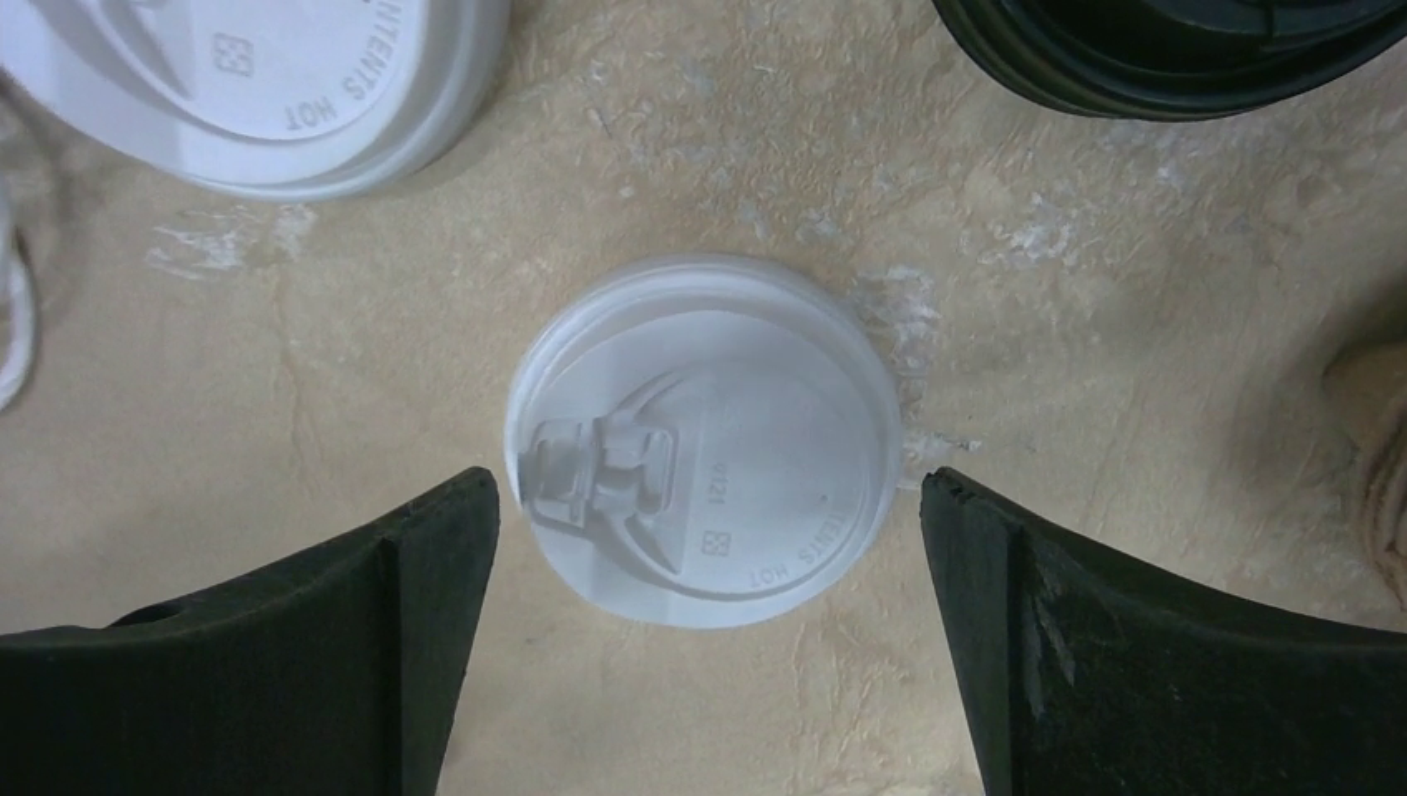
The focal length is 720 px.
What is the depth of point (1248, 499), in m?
0.18
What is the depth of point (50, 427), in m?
0.19
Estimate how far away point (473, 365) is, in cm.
17.6
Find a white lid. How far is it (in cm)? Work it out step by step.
Location: (705, 430)
Endpoints: (535, 528), (874, 353)
Size in the image = √((874 - 535)² + (528 - 353)²) = 382 px
Actual size ≈ 8.2 cm
Distance = focal length · actual size / size in the image = 720 · 8.2 / 382 = 15.5 cm
